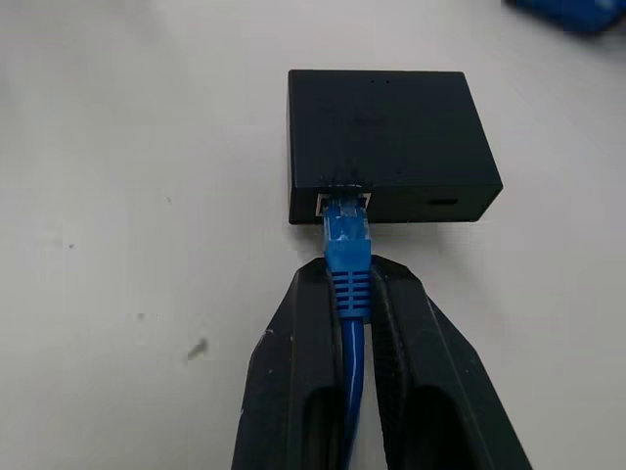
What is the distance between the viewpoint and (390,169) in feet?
0.311

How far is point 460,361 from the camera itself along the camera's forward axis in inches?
2.47

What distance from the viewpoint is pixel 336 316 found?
0.072 m

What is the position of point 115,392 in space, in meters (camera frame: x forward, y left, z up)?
(0.098, 0.049, -0.041)

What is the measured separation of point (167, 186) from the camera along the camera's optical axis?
0.427 ft

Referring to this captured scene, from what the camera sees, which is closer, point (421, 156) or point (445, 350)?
point (445, 350)

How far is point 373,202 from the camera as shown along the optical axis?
98 millimetres

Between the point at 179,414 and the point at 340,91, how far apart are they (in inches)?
3.77

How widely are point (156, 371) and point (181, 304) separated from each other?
20 mm

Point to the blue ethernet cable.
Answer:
[348,285]

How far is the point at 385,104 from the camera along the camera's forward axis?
0.105 meters

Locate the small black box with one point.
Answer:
[386,143]

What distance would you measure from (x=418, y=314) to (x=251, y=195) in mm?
80

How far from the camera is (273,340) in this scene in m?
0.067

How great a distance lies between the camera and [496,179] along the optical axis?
0.096 m

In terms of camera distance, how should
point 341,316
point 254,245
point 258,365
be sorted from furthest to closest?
point 254,245 > point 341,316 > point 258,365

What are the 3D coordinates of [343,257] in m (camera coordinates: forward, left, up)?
(0.090, -0.009, -0.006)

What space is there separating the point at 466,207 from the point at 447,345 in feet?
0.161
